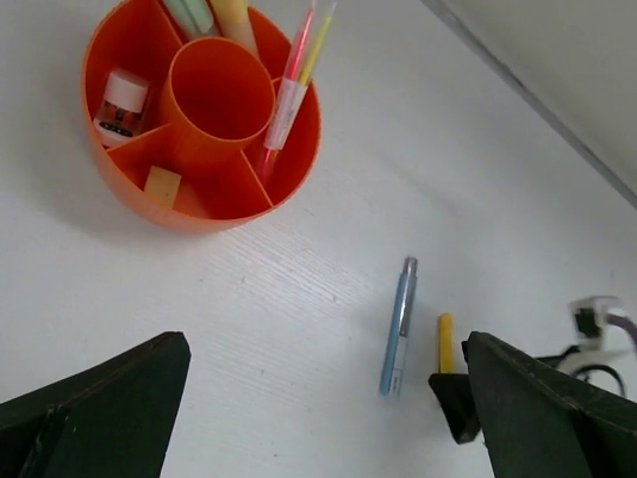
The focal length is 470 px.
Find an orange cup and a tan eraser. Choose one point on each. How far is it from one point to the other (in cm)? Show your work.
Orange cup: pixel (218, 93), depth: about 30.6 cm
Tan eraser: pixel (163, 182), depth: about 32.3 cm
Gap across the image: about 7.0 cm
Depth gap = 32.3 - 30.6 = 1.7 cm
Straight-line distance = sqrt(gap across the image^2 + depth gap^2) = sqrt(7.0^2 + 1.7^2) = 7.2 cm
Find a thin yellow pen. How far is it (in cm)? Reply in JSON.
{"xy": [319, 42], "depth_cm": 30.7}
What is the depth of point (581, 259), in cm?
61.0
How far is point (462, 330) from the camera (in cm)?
50.7
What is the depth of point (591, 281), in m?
0.619
